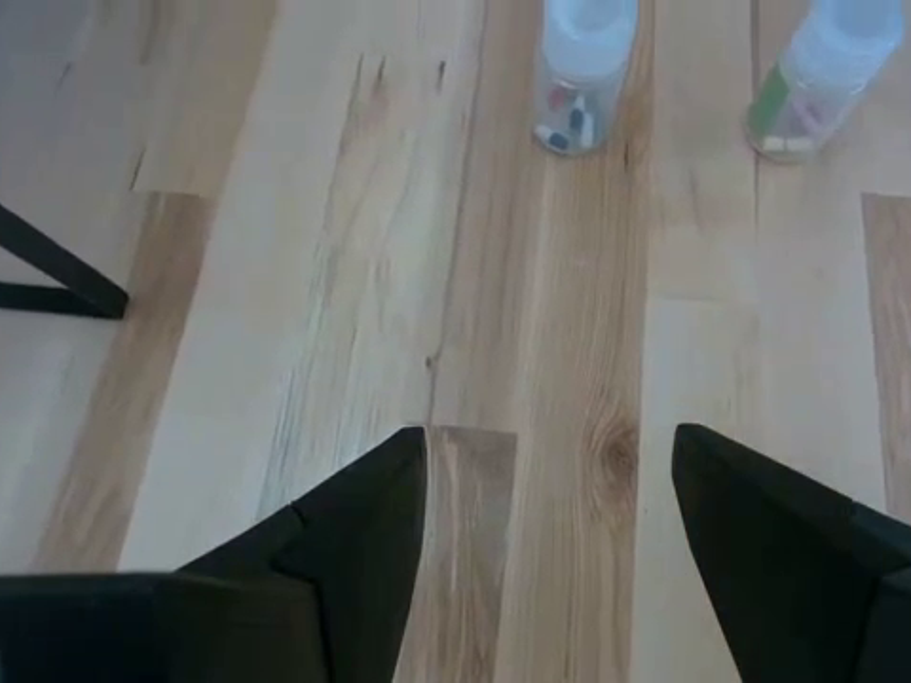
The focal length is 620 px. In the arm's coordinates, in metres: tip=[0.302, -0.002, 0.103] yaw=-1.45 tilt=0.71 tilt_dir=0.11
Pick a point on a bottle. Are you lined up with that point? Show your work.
Bottle: pixel (853, 29)
Going straight down, the gripper lands at: (521, 517)
Offset right in the image ~ 0.112 m
Offset up in the image ~ 0.153 m
Image right, in the arm's axes = (cos(yaw), sin(yaw)) = (cos(-1.45), sin(-1.45)) = (0.121, -0.993)
Image up, in the arm's axes = (-sin(yaw), cos(yaw)) = (0.993, 0.121)
Move = offset right * image right + offset up * image up = 0.112 * (0.121, -0.993) + 0.153 * (0.993, 0.121) = (0.165, -0.093) m
Target = tip + move = (0.302, -0.002) + (0.165, -0.093) = (0.467, -0.095) m
Length of the move = sqrt(0.165**2 + (-0.093)**2) = 0.189 m
Lined up (within 0.02 m)? 0.189 >= 0.02, so no
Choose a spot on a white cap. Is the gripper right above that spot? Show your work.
White cap: pixel (604, 54)
Going straight down, the gripper lands at: (521, 517)
Offset right in the image ~ 0.029 m
Offset up in the image ~ 0.149 m
Image right, in the arm's axes = (cos(yaw), sin(yaw)) = (cos(-1.45), sin(-1.45)) = (0.121, -0.993)
Image up, in the arm's axes = (-sin(yaw), cos(yaw)) = (0.993, 0.121)
Move = offset right * image right + offset up * image up = 0.029 * (0.121, -0.993) + 0.149 * (0.993, 0.121) = (0.151, -0.011) m
Target = tip + move = (0.302, -0.002) + (0.151, -0.011) = (0.453, -0.013) m
Length of the move = sqrt(0.151**2 + (-0.011)**2) = 0.151 m
Lined up (within 0.02 m)? 0.151 >= 0.02, so no
